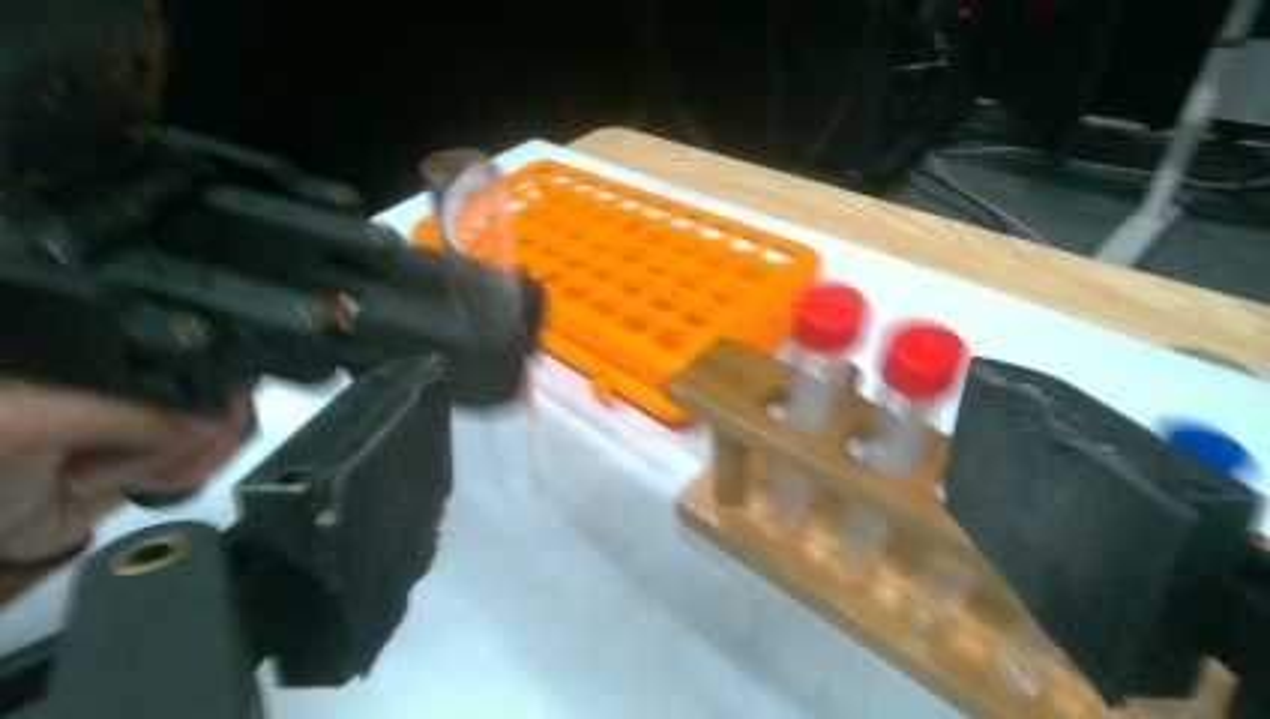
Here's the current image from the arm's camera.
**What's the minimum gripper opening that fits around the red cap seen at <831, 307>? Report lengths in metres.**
approx. 0.018 m

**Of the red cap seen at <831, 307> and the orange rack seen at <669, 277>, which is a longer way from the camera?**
the orange rack

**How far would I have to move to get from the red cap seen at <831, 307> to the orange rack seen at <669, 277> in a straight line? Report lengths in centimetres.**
approx. 17.5 cm

